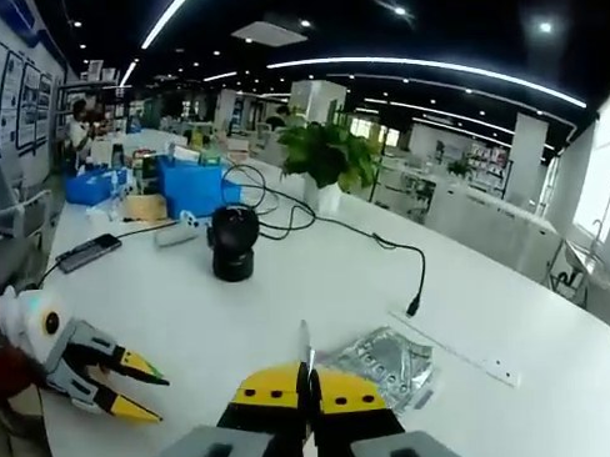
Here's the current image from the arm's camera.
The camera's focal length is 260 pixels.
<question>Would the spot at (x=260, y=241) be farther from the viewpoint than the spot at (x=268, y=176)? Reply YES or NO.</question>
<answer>NO</answer>
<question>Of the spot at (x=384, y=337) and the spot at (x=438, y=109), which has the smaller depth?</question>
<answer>spot at (x=384, y=337)</answer>
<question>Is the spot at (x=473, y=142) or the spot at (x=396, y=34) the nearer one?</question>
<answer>spot at (x=396, y=34)</answer>
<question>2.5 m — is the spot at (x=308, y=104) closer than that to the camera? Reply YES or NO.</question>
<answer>NO</answer>
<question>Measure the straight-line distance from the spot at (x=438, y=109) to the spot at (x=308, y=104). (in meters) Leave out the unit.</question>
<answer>2.67</answer>
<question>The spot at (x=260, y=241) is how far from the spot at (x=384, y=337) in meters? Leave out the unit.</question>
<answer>0.39</answer>
